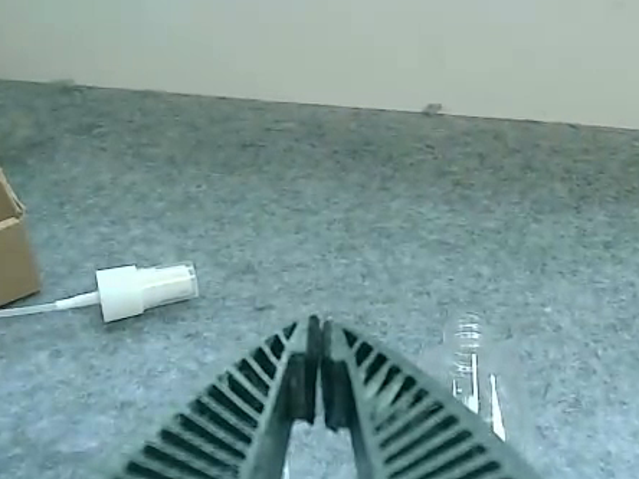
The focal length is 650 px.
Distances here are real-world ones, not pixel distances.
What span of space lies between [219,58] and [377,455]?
403 millimetres

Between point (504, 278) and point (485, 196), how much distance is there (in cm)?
7.1

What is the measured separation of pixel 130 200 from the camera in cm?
36.7

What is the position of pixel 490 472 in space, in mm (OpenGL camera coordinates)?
(23, -31, -87)

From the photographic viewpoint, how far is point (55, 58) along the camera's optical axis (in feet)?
1.564

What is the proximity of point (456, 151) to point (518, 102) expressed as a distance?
70 mm

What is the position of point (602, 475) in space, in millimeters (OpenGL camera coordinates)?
(101, -84, -230)

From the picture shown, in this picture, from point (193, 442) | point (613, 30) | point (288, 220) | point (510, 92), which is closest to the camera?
point (193, 442)

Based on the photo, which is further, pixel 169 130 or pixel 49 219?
pixel 169 130

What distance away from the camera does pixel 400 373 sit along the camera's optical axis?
11.1 centimetres

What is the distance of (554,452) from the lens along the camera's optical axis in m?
0.238

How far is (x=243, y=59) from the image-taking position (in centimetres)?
45.3

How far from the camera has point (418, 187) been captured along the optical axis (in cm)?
37.5

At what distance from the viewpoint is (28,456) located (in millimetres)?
242

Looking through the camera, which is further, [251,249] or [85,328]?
[251,249]

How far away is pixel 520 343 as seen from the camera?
0.280 metres

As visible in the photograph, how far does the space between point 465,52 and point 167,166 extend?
20.7 cm

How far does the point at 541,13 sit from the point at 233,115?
0.214 metres

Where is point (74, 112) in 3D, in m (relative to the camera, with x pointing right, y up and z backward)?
(-0.165, 0.086, -0.449)

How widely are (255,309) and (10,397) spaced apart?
100 mm

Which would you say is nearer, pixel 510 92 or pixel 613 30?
pixel 613 30

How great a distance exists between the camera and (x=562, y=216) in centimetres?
35.3

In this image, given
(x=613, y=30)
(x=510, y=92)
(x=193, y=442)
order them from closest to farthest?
(x=193, y=442), (x=613, y=30), (x=510, y=92)
